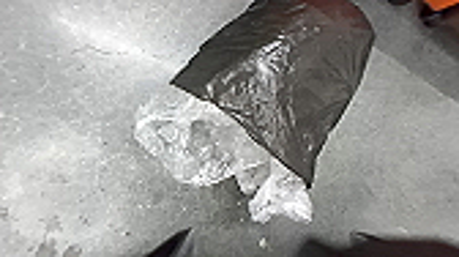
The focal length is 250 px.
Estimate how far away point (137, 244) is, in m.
0.46
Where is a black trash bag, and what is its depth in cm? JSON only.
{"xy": [277, 69], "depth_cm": 33.9}
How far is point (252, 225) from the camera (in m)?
0.56
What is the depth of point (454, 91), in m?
0.93
